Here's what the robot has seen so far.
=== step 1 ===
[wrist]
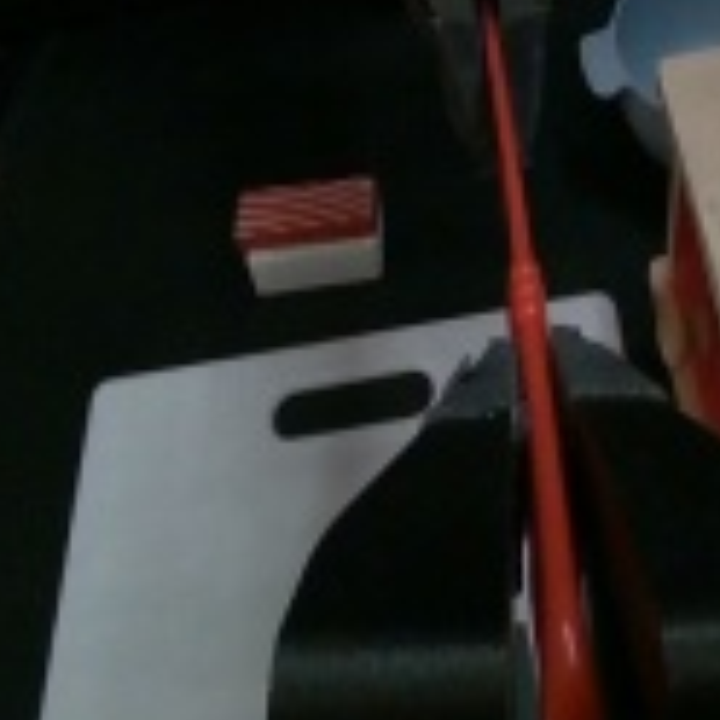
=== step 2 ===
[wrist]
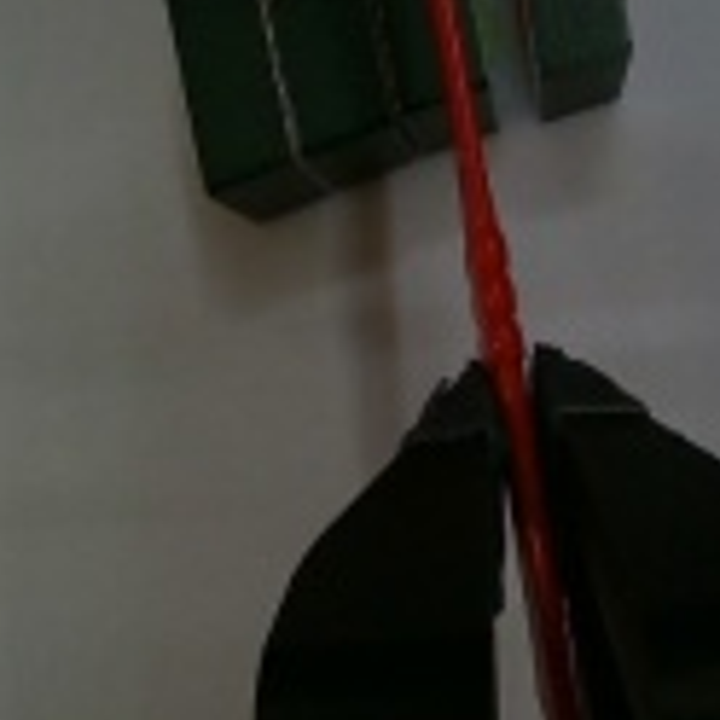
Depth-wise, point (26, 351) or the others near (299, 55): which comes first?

It looks like the others near (299, 55) is nearer.

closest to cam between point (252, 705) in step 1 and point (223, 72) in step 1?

Looks like point (252, 705) in step 1.

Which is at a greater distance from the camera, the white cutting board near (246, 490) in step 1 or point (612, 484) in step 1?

It would be the white cutting board near (246, 490) in step 1.

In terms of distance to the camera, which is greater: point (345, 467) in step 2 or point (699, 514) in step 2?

Point (345, 467) in step 2 is farther.

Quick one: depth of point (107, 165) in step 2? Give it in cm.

Somewhere near 24.2 centimetres.

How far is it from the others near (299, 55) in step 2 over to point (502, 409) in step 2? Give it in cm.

It's about 10.1 centimetres.

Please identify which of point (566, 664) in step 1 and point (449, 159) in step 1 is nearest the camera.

Point (566, 664) in step 1, by the look of it.

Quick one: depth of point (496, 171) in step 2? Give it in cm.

22.4 centimetres from the camera.

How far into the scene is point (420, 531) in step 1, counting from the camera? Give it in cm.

Around 8.9 centimetres.

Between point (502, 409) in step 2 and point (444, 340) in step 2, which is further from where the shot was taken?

I think point (444, 340) in step 2.

